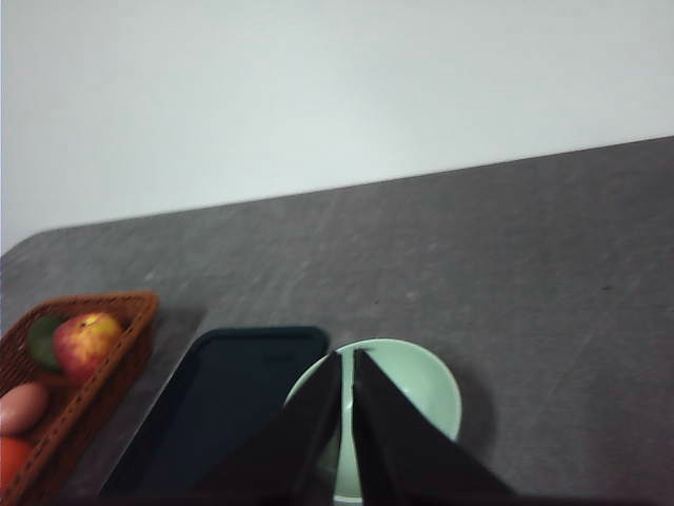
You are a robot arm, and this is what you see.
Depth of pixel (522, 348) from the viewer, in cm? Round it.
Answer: I'd estimate 42cm.
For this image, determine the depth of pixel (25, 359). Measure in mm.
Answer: The depth is 558mm.
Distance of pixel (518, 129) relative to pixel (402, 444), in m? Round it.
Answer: approx 0.67m
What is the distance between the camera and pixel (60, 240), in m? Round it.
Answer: Looks like 0.91m.
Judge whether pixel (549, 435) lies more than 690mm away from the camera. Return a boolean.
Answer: false
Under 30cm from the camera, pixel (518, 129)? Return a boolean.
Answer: false
